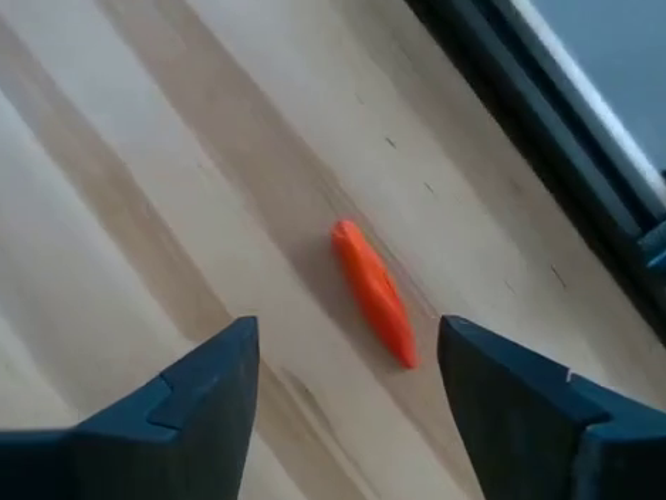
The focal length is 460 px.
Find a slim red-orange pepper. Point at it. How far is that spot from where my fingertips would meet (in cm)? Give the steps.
Where the fingertips would meet: at (359, 335), depth ≈ 10.9 cm
Slim red-orange pepper: at (369, 281), depth ≈ 15.8 cm
Ahead = object depth - fingertip depth = 15.8 - 10.9 = 4.9 cm
Right of the fingertips ≈ 0.8 cm
Down from the fingertips ≈ -1.0 cm
Distance = √(ahead² + right² + down²) = √(4.9² + 0.8² + (-1.0)²) = 5.1 cm
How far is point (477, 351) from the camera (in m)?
0.09
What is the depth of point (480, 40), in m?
0.16
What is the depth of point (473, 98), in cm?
17.8
